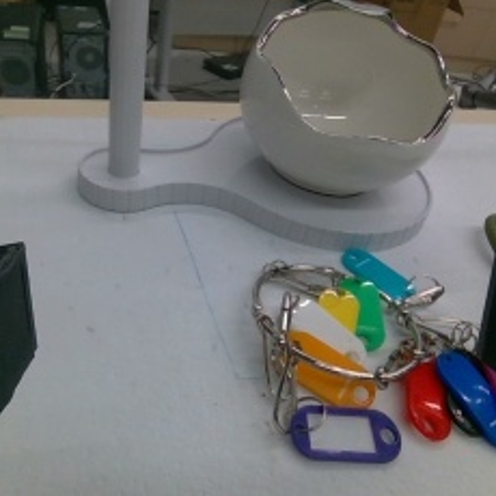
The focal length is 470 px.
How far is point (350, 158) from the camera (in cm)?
27.0
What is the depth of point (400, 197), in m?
0.330
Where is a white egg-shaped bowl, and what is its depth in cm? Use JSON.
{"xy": [343, 98], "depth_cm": 35.5}
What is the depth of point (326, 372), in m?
0.198
